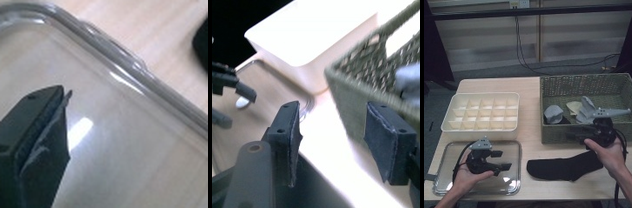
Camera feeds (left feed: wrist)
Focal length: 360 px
Could you work out the distance between point (109,130) and point (50,71)?
(A) 2.7 inches
(B) 4.8 inches
(C) 1.6 inches
Answer: C
Estimate the camera's range to point (117,200).
(A) 8.7 inches
(B) 3.8 inches
(C) 5.7 inches
(D) 2.5 inches
Answer: C
Point (109,130) closer than point (4,200)?
(A) No
(B) Yes
Answer: A
Measure the straight-line distance from point (7,82) to point (104,97).
(A) 0.8 inches
(B) 1.7 inches
Answer: B
distance point (117,200) and point (4,200)
(A) 1.5 inches
(B) 3.2 inches
(C) 0.7 inches
Answer: B
distance camera point (122,81)
(A) 11.5 inches
(B) 6.8 inches
Answer: B
